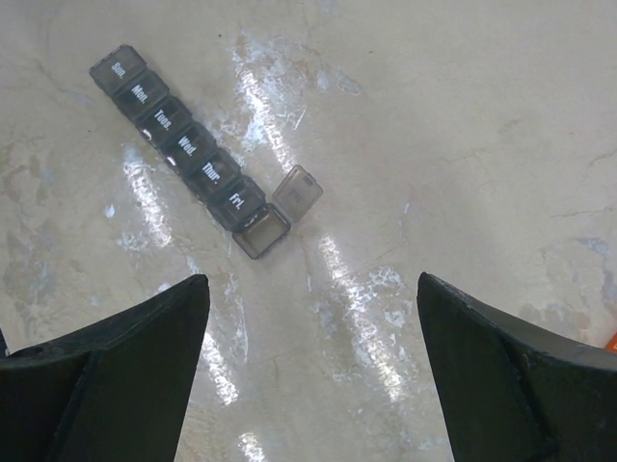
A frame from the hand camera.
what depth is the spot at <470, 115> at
It's about 0.320 m away.
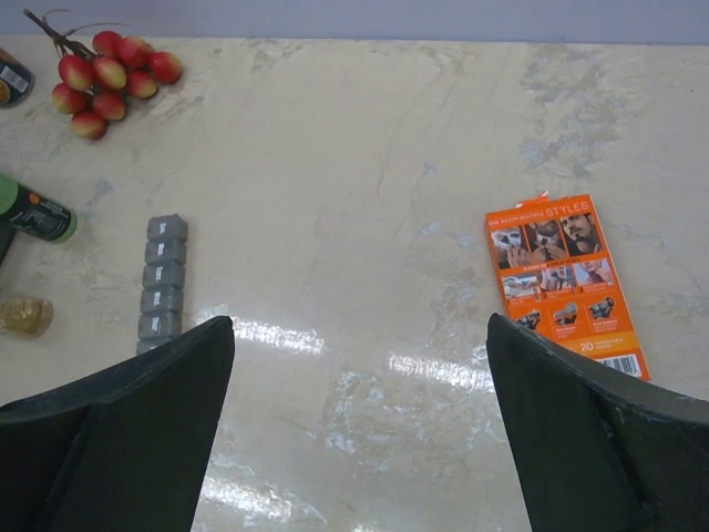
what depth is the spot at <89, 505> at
It's about 0.072 m away.
